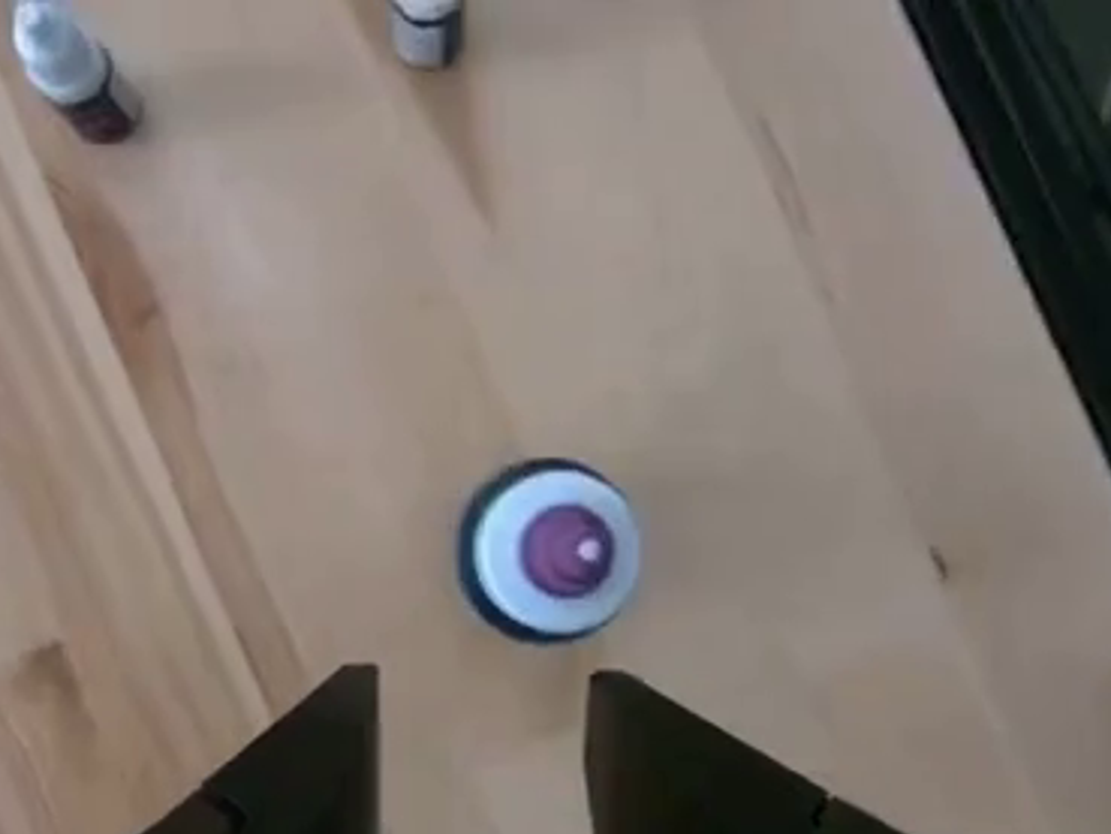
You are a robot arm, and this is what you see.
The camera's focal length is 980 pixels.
Operator: Which one is deeper in the image, the white cap near x=64, y=64 or the purple cap near x=567, y=543?
Robot: the white cap
Operator: How wide must the gripper open to fit around the purple cap near x=567, y=543?
Robot: 1.4 cm
